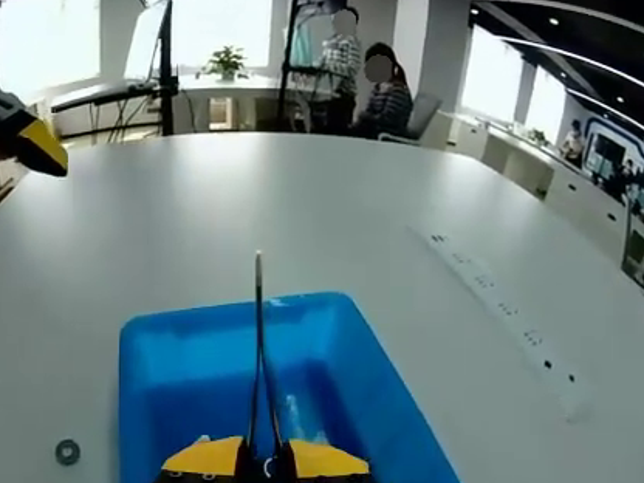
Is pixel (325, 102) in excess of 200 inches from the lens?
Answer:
no
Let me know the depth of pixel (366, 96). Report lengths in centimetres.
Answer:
Depth: 240.2 centimetres.
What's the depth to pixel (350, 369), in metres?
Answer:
About 0.165 metres.
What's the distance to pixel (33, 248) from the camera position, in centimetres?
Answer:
I'd estimate 24.1 centimetres.
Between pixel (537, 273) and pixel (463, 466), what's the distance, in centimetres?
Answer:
32.2 centimetres
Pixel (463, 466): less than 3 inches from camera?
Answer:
no
